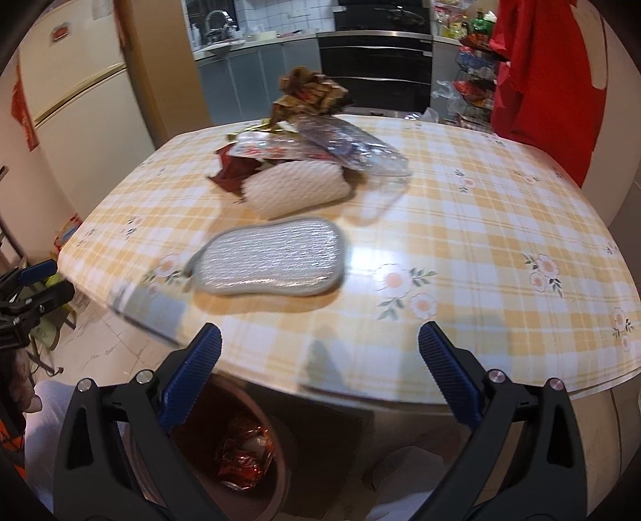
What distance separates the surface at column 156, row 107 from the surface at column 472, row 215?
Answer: Approx. 119.7 cm
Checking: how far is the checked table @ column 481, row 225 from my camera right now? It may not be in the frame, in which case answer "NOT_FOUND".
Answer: Approx. 26.1 cm
